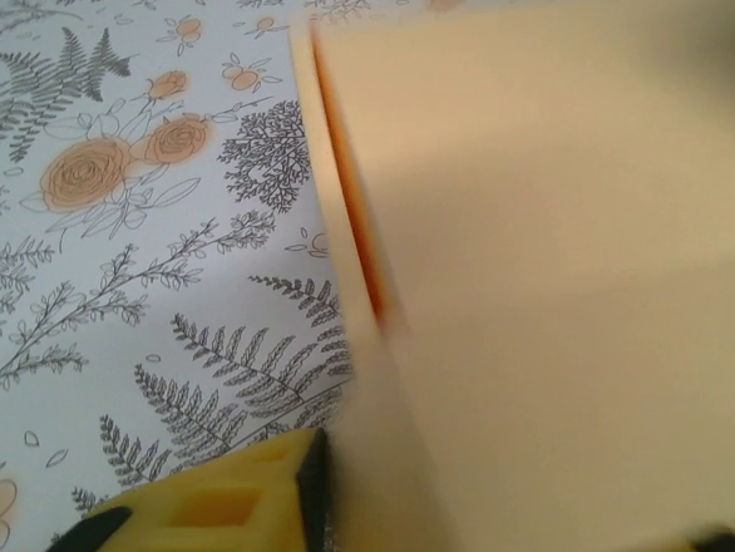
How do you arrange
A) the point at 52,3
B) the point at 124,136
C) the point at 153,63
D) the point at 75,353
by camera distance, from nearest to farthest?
the point at 75,353
the point at 124,136
the point at 153,63
the point at 52,3

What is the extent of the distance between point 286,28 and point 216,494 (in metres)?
0.23

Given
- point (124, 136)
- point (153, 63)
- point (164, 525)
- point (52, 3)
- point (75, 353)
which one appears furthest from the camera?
point (52, 3)

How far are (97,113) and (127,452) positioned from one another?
163 millimetres

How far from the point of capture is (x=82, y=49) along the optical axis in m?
0.26

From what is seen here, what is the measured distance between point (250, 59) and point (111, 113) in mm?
69

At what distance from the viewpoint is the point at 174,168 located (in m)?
0.20

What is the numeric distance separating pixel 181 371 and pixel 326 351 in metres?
0.05

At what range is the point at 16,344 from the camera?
0.17m

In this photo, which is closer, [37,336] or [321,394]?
[321,394]

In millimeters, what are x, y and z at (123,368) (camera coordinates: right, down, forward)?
(-80, 30, 162)

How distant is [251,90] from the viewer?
0.22 meters

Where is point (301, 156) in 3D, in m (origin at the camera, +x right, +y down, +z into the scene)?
(-0.026, -0.048, 0.197)

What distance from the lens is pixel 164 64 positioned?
0.794 ft

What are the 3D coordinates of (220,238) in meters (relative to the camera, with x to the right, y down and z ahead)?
(-0.054, -0.014, 0.182)

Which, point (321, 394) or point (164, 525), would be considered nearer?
point (164, 525)

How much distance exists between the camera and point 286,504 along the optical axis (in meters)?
0.07

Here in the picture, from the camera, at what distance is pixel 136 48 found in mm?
253

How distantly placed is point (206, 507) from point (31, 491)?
0.361 ft

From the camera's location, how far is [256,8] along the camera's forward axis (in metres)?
0.26

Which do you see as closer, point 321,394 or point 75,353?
point 321,394

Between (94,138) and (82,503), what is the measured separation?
0.512 feet

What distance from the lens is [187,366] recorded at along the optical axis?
0.521 feet
